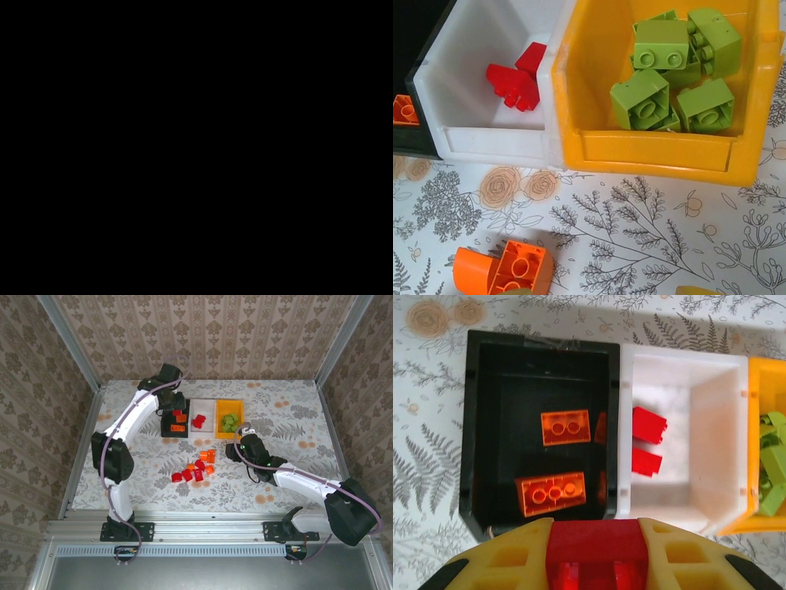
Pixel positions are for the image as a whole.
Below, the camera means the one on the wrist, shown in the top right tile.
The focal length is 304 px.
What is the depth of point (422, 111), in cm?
23.6
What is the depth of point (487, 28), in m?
0.275
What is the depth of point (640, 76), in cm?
18.5
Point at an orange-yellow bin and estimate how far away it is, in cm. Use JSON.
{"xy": [653, 151], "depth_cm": 18.2}
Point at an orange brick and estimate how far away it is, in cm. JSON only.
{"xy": [509, 272], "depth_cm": 20.6}
